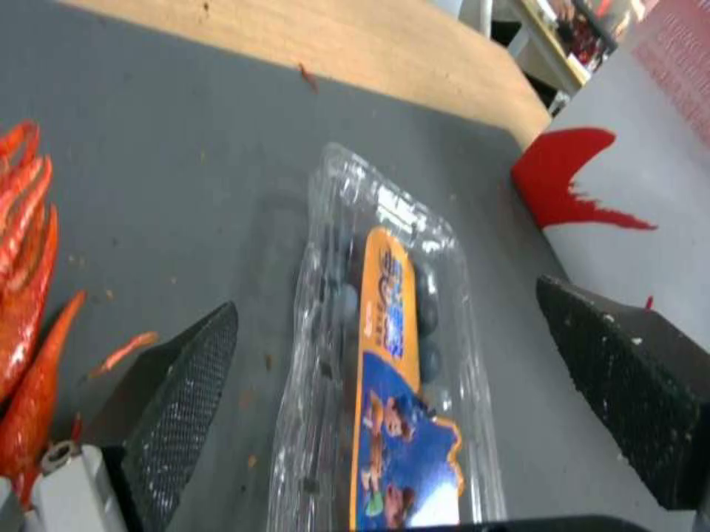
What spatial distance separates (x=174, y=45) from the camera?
9.32 inches

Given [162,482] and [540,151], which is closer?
[162,482]

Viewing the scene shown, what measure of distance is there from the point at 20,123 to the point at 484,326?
28.5 centimetres

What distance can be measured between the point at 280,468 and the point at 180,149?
0.140 metres

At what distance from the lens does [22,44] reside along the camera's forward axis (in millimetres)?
178

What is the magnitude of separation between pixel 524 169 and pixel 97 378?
0.436 m

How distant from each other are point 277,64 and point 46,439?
24.4cm

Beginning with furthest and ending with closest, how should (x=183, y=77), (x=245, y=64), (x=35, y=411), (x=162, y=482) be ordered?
(x=245, y=64) > (x=183, y=77) > (x=35, y=411) > (x=162, y=482)

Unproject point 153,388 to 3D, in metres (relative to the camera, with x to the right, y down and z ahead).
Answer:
(-0.048, 0.021, 0.084)

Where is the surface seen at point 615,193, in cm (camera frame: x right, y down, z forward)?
(25.1, -5.5, 34.4)

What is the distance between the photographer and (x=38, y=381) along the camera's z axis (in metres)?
0.111

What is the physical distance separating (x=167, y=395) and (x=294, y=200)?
0.154m

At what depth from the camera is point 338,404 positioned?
17.8 cm

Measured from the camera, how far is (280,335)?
0.593 ft

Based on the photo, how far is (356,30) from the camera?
15.84 inches

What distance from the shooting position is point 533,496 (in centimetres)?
22.0

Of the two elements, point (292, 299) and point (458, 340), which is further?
point (458, 340)

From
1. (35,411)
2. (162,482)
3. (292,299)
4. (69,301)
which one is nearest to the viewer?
(162,482)

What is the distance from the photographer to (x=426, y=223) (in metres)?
0.288

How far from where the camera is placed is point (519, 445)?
0.233 metres

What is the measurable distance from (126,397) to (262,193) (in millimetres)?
147

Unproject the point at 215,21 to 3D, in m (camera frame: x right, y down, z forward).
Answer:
(-0.107, -0.143, 0.273)
